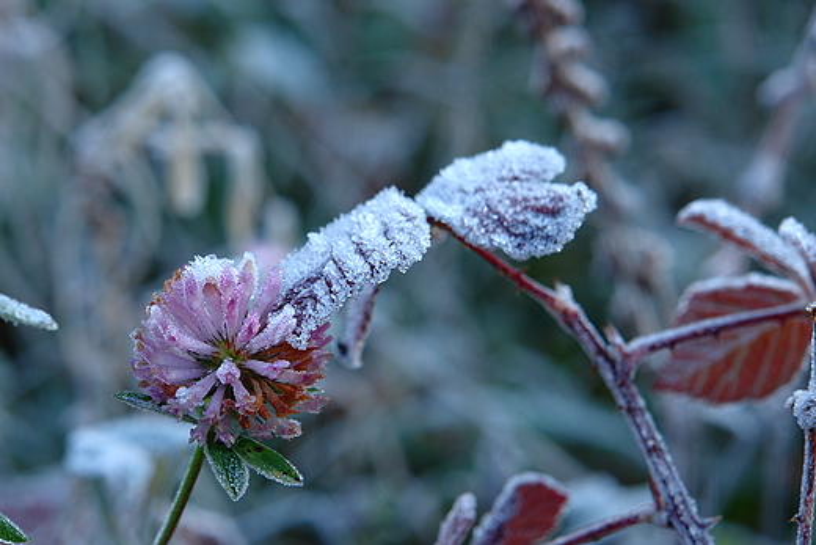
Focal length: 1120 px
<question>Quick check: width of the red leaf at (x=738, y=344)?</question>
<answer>19 millimeters</answer>
